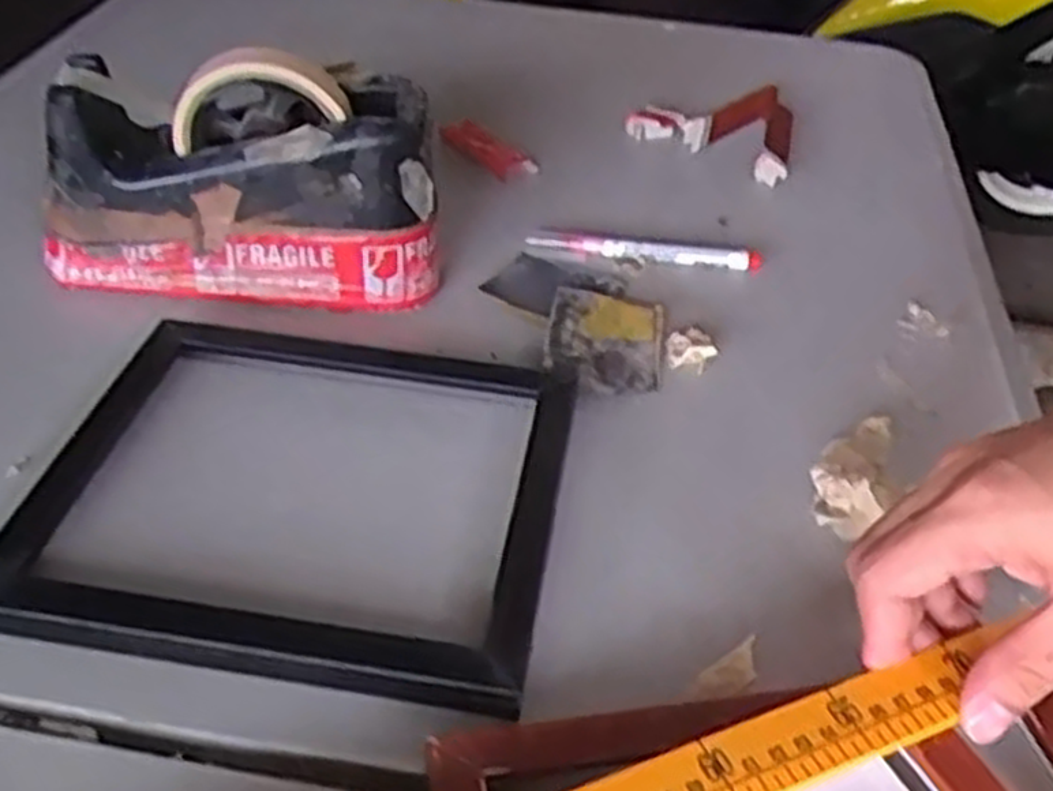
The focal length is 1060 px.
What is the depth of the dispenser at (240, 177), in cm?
56.3
